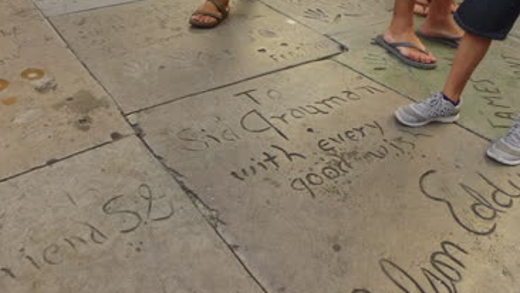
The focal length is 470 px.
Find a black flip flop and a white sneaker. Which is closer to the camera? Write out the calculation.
Black flip flop: pixel (401, 56), depth ≈ 196.7 cm
White sneaker: pixel (428, 111), depth ≈ 155.2 cm
Comparison: 155.2 < 196.7
Closer to the camera: white sneaker
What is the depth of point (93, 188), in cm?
132.7
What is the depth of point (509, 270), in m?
1.163
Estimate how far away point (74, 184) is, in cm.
133.7
